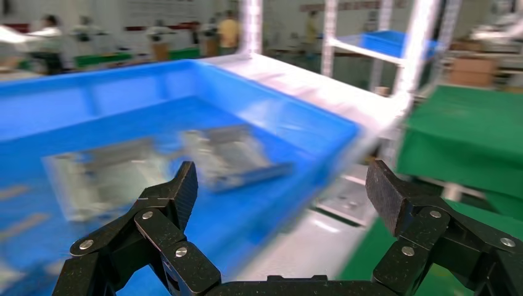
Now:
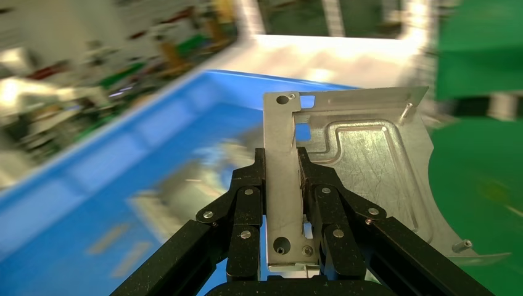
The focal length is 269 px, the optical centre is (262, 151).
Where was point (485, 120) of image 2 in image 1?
hidden
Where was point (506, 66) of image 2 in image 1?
[461, 159]
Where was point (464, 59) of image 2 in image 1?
[430, 142]
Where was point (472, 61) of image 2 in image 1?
[436, 146]
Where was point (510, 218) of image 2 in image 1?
out of view
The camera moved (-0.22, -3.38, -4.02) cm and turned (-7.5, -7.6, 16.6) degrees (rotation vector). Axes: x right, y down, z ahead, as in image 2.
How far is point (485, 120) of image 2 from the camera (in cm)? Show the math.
In image 1: hidden, so can't triangulate
Depth ≈ 72.4 cm
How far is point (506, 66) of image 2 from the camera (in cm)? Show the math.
In image 1: (461, 159)
Lens distortion: small
Corrected for the turn = (461, 159) rotated by (7.5, 7.6, -16.6) degrees = (515, 52)
Shift in y = 52 - 66 = -14 px
Pixels from centre = 52 - 151 = -99 px
Depth = (focal length * move down - pixels from centre * move ahead) / shift = (269 * (-3.38) - (-99) * (-4.02)) / (-14) = (-909.22 - 397.98) / (-14) = -1307.2 / (-14) = 93.4 cm
